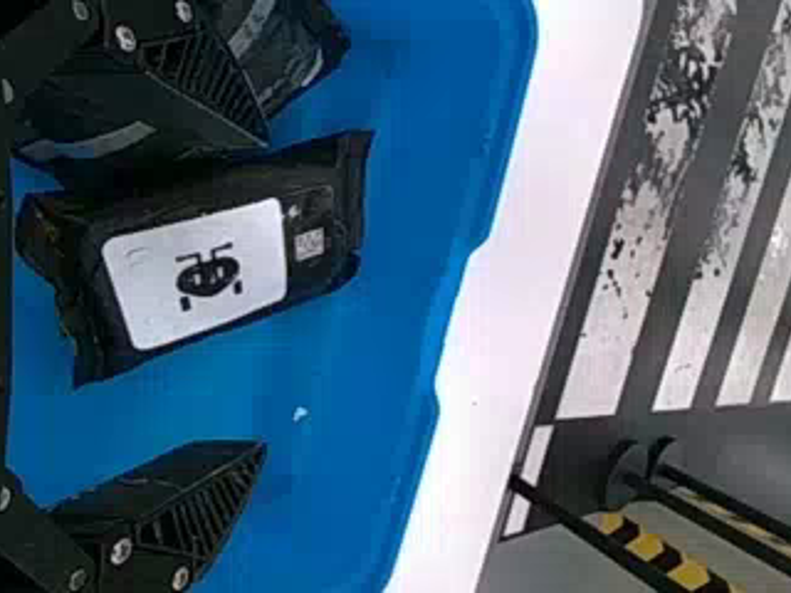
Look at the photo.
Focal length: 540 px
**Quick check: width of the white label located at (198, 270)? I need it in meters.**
0.066 meters

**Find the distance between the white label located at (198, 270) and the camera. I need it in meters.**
0.210 meters

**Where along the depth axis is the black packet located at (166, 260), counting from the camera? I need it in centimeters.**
19.9 centimeters

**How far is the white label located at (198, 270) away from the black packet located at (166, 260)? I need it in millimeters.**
13 millimeters

